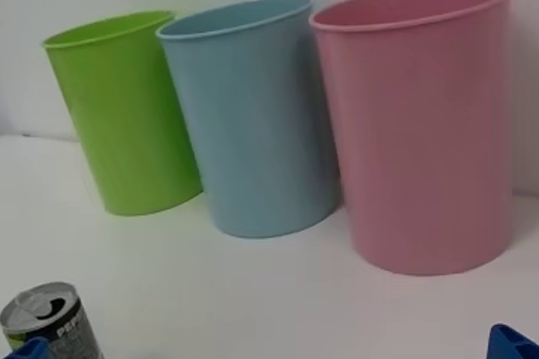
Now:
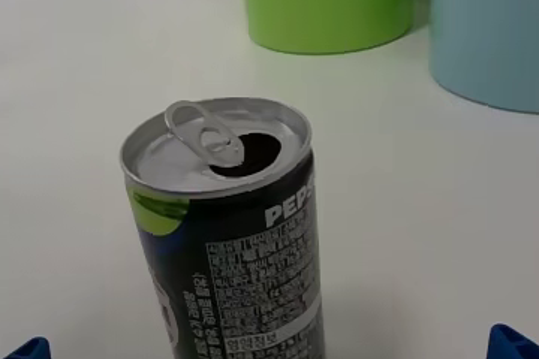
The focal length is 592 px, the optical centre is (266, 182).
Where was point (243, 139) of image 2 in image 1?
[51, 302]
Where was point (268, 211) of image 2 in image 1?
[58, 330]
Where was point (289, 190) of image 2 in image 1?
[66, 320]
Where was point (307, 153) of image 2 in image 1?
[75, 302]
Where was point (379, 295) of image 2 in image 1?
out of view
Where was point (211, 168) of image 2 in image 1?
[37, 317]
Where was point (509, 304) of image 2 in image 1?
[215, 353]
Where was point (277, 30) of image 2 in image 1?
[119, 202]
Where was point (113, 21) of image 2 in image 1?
[9, 203]
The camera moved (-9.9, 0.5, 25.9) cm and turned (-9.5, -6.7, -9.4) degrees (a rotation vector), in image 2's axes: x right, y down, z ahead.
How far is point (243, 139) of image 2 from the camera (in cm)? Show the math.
Match in image 1: (51, 302)
Lens distortion: small
Corrected for the turn = (51, 302) rotated by (9.5, 6.7, 9.4) degrees = (121, 171)
Disparity in x = 121 - 243 = -122 px
Pixels from centre = 121 - 266 = -145 px
Depth = (focal length * move right - pixels from centre * move ahead) / disparity = (592 * (-9.9) - (-145) * 25.9) / (-122) = (-5860.8 - (-3755.5)) / (-122) = -2105.3 / (-122) = 17.3 cm
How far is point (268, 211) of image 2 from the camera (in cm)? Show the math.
Match in image 1: (58, 330)
Lens distortion: small
Corrected for the turn = (58, 330) rotated by (9.5, 6.7, 9.4) degrees = (124, 198)
Disparity in x = 124 - 268 = -144 px
Pixels from centre = 124 - 266 = -142 px
Depth = (focal length * move right - pixels from centre * move ahead) / disparity = (592 * (-9.9) - (-142) * 25.9) / (-144) = (-5860.8 - (-3677.8)) / (-144) = -2183 / (-144) = 15.2 cm
